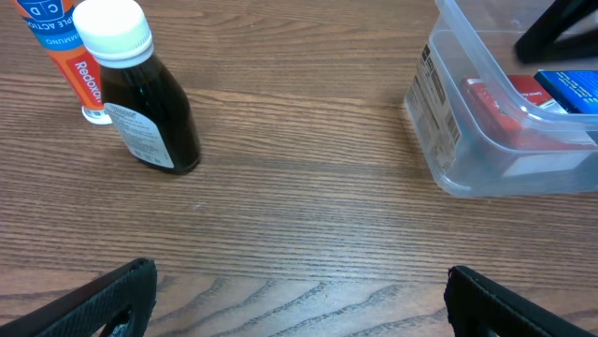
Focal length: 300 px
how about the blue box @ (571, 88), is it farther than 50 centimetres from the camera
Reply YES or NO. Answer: NO.
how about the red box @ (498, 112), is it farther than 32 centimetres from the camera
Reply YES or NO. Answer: NO.
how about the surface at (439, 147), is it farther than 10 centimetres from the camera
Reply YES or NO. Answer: YES.
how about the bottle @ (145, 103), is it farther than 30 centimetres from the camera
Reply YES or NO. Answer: NO.
